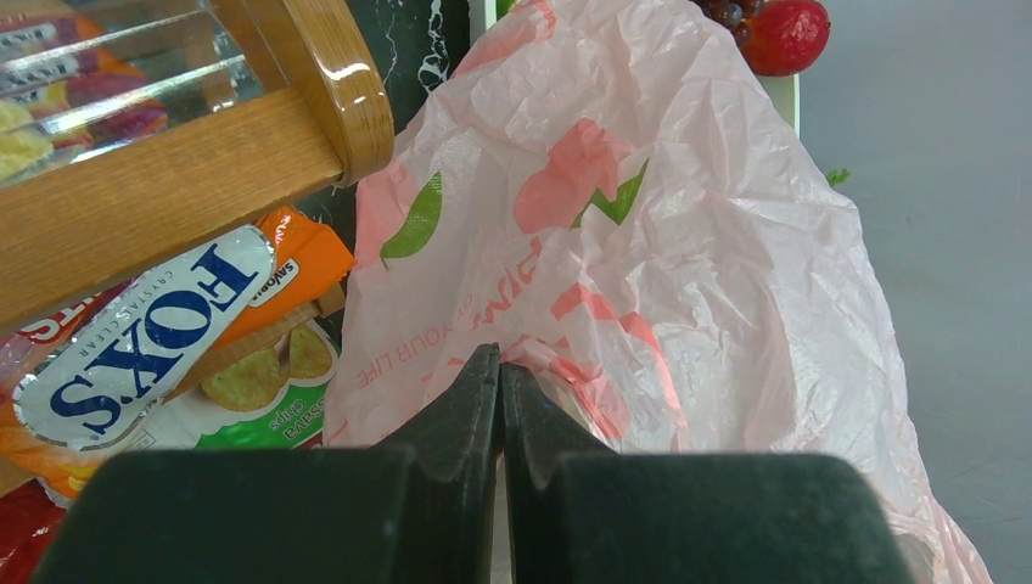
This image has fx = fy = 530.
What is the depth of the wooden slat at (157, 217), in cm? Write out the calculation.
Physical span ≈ 2.0 cm
Edge pixels: (125, 148), (175, 255)
Span in pixels = sqrt((175 - 125)^2 + (255 - 148)^2) = 118 px
Distance from the camera = focal length * physical span / span in pixels = 530 * 2.0 / 118 = 9.0 cm
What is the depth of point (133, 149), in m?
0.091
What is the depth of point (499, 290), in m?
0.181
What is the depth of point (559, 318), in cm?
15.7
